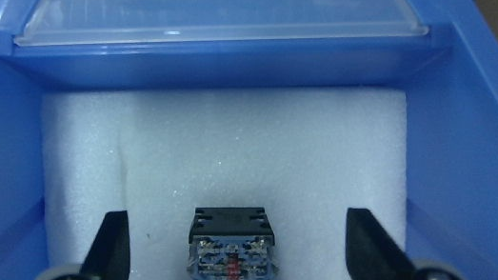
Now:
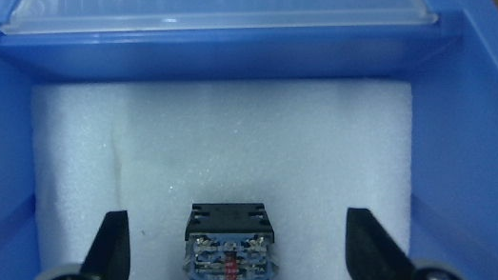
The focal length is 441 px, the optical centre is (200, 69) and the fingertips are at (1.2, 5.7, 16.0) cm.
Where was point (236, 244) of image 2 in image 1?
[238, 246]
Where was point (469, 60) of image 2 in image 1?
[459, 70]
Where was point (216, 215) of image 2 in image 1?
[219, 219]
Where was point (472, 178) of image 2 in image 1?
[462, 183]
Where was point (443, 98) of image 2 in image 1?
[435, 106]
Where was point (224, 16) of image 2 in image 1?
[226, 28]
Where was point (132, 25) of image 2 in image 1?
[139, 37]
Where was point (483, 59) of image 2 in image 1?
[471, 69]
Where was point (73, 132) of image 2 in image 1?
[81, 139]
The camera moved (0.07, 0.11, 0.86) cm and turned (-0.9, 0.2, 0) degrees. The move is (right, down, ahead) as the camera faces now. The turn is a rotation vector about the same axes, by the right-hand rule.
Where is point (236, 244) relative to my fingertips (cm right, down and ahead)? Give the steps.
Match in image 1: (238, 246)
Lens distortion: small
With the camera's turn undone = (238, 246) rotated by (0.9, -0.2, 0) degrees = (236, 238)
Shift in y = 238 - 244 = -6 px, too small to triangulate
Depth by eye ≈ 17.3 cm
Right of the camera = (x - centre x) · depth / focal length = (236 - 200) · 17.3 / 441 = 1.4 cm
Down from the camera = (y - centre y) · depth / focal length = (244 - 69) · 17.3 / 441 = 6.9 cm
Offset = (right, down, depth) - fingertips = (1.4, 6.9, 17.3) - (1.2, 5.7, 16.0) = (0.2, 1.2, 1.3) cm
Is that point where the fingertips would close? maybe
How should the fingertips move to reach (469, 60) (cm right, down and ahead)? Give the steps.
Match in image 1: (459, 70)
Lens distortion: small
With the camera's turn undone = (459, 70) rotated by (0.9, -0.2, 0) degrees = (457, 63)
Shift in x = 457 - 469 = -12 px
Pixels from centre = 457 - 200 = 257 px
Depth = (focal length · move right - pixels from centre · move ahead) / shift = (441 · 0.07 - 257 · 0.86) / (-12) = (30.87 - 221.02) / (-12) = -190.15 / (-12) = 15.8 cm
Right of the camera = (x - centre x) · depth / focal length = (469 - 200) · 15.8 / 441 = 9.6 cm
Down from the camera = (y - centre y) · depth / focal length = (60 - 69) · 15.8 / 441 = -0.3 cm
Offset = (right, down, depth) - fingertips = (9.6, -0.3, 15.8) - (1.2, 5.7, 16.0) = (8.4, -6.0, -0.2) cm
Is that point where the fingertips would close? no
